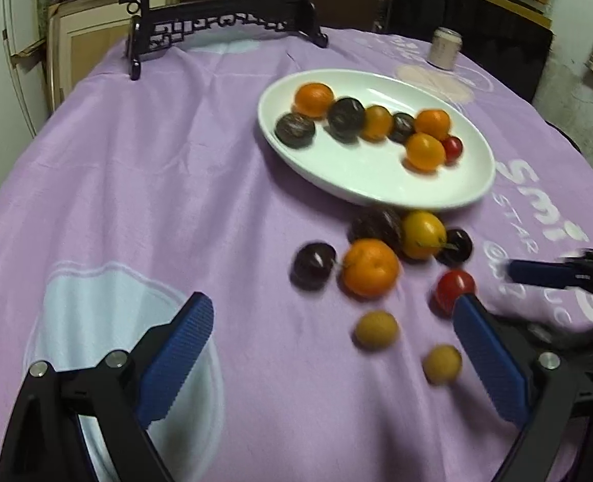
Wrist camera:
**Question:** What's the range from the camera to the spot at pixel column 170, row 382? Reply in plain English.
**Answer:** Approximately 0.088 m.

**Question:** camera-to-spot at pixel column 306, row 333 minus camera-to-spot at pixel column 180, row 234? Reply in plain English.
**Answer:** Approximately -0.035 m.

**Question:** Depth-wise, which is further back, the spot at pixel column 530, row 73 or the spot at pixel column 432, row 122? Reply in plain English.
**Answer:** That's the spot at pixel column 530, row 73.

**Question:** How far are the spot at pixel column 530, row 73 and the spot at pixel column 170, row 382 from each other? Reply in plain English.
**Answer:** Estimated: 1.901 m.

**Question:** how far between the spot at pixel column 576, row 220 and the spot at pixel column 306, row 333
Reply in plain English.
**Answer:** I get 0.362 m.

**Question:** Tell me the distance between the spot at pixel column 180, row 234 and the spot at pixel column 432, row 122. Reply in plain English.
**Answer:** Looks like 0.258 m.

